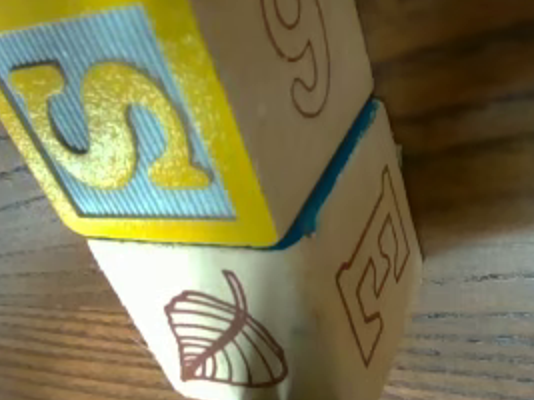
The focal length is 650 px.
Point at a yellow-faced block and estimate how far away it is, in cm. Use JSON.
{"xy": [171, 59], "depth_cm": 5.5}
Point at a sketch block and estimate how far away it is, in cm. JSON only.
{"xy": [269, 325], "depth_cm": 7.5}
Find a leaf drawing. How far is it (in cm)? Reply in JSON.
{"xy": [229, 349], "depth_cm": 8.1}
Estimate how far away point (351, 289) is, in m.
0.078
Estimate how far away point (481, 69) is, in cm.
7.9
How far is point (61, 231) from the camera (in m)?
0.140
